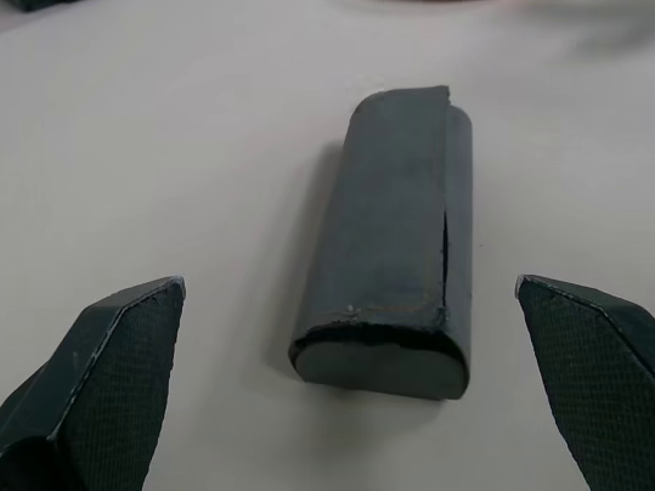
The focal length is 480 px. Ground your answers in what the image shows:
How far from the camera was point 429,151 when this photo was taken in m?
0.204

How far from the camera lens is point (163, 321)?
0.289 feet

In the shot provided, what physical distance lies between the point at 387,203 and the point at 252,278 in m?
0.065

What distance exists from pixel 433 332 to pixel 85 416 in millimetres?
98

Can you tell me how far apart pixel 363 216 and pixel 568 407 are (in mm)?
104

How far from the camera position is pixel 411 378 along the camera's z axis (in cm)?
14.9

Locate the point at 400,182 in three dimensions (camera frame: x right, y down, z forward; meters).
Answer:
(0.028, -0.024, 0.188)

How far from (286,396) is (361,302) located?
0.044 m

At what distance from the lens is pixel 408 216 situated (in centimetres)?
17.5

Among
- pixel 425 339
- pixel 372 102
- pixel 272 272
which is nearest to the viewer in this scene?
pixel 425 339

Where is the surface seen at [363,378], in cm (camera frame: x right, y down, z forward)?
(1.2, 4.3, 15.5)

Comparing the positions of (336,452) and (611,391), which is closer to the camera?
(611,391)

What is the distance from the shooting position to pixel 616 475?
0.234ft

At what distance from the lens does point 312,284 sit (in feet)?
0.529

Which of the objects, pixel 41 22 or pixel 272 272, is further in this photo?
pixel 41 22

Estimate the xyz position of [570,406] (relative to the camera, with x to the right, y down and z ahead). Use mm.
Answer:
(42, 28, 83)

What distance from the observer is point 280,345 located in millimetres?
176

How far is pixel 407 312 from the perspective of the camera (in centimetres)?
14.1

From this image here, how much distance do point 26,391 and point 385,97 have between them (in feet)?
0.704

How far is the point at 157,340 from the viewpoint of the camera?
8.4 centimetres

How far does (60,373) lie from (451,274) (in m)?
0.122

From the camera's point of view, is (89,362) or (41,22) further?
(41,22)

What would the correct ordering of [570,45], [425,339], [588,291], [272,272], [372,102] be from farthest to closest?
[570,45], [372,102], [272,272], [425,339], [588,291]
